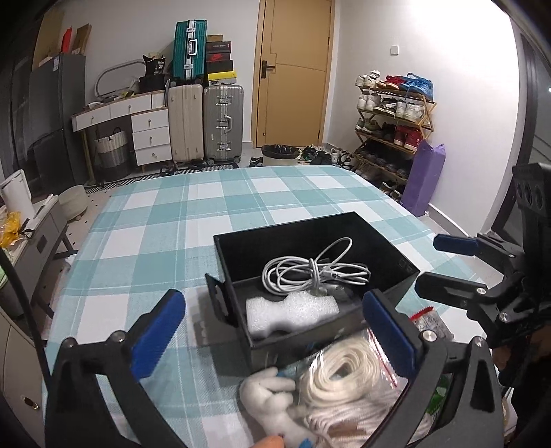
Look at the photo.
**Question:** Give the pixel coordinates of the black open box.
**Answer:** (363,244)

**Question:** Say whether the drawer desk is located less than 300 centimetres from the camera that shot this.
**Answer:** yes

